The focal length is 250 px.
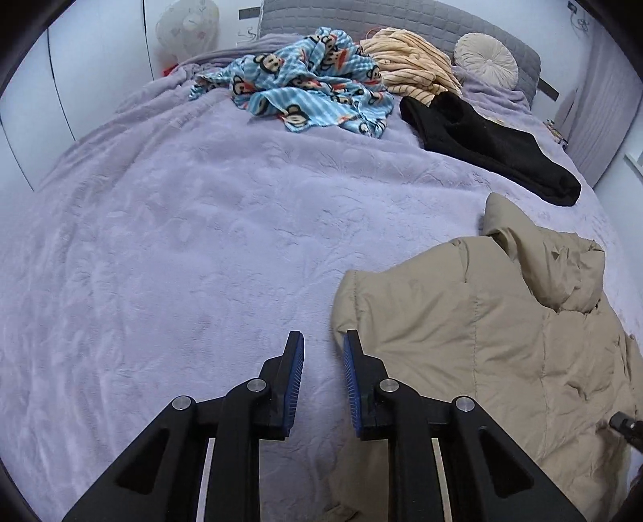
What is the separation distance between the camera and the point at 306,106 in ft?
1.138

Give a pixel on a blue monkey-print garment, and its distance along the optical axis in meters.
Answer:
(306,84), 0.391 meters

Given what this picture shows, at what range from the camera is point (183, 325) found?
176 mm

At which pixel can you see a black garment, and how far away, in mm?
[490,141], 340 mm

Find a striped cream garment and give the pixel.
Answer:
(414,60)

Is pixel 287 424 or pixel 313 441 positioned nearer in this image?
pixel 287 424

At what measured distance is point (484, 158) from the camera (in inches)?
13.77

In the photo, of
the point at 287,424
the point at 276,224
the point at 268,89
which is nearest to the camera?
the point at 287,424

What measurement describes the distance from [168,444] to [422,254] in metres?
0.219

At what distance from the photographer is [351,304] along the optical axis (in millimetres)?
157

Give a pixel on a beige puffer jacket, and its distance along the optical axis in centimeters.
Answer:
(482,321), 15.3 centimeters

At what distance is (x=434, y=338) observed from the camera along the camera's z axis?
145 millimetres

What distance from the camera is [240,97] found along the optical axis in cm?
40.3

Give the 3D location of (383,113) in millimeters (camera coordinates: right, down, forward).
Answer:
(119, -312, 401)

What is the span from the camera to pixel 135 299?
18.1 centimetres

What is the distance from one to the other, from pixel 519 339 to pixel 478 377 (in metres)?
0.058

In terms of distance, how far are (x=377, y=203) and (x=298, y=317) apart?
0.526 feet

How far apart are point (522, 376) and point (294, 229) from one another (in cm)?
25.0

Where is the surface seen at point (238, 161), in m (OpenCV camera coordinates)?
(-0.111, -0.147, 0.287)

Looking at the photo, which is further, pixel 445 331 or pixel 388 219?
pixel 388 219

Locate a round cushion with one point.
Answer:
(486, 60)

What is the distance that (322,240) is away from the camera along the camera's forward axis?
0.774 feet

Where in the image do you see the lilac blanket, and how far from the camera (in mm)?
[181,241], 220 mm
